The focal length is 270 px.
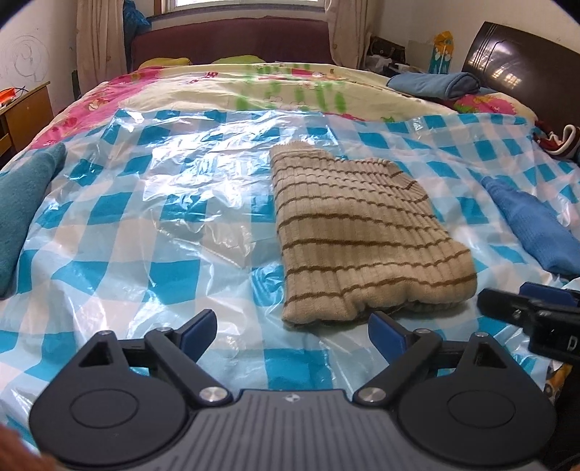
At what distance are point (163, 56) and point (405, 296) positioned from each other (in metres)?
2.323

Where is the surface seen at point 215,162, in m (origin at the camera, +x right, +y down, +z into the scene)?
(-0.122, -0.141, 0.403)

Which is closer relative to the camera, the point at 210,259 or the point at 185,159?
the point at 210,259

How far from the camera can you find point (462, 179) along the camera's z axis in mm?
431

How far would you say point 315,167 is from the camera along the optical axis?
13.26 inches

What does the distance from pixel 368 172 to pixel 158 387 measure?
1.134ft

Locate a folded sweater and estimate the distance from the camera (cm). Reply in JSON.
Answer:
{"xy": [366, 250], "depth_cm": 24.5}

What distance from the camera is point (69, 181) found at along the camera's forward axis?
321 millimetres

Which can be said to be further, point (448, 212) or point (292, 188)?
point (448, 212)

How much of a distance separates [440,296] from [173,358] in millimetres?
213

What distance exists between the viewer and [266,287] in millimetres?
255

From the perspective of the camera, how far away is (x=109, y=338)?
7.7cm

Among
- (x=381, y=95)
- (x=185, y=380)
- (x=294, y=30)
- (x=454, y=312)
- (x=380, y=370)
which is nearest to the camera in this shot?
(x=185, y=380)

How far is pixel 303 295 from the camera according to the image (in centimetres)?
21.5

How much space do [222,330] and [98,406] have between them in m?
0.161

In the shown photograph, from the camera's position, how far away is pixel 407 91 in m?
0.845

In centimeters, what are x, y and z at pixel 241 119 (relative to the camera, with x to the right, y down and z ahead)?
(-10.8, -28.5, 52.8)

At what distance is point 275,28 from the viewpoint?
1.524 meters

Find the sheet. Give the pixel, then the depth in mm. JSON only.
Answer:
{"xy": [145, 231], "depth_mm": 279}
